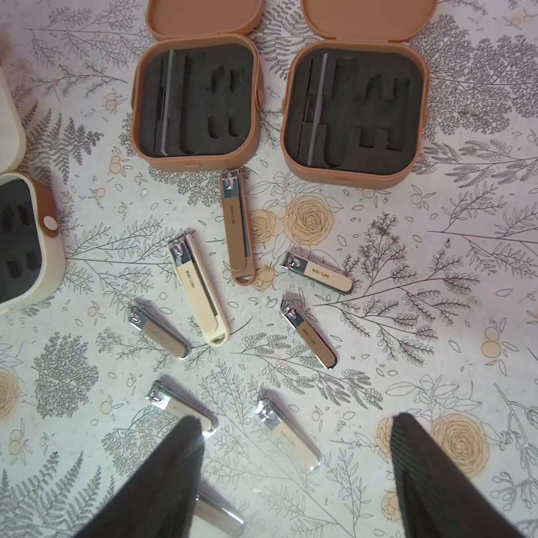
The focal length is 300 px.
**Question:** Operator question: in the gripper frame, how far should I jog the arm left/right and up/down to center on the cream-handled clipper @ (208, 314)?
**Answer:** left: 68 mm and down: 48 mm

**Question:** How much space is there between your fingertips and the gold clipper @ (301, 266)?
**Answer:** 144 mm

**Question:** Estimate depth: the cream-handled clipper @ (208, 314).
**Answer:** 232 mm

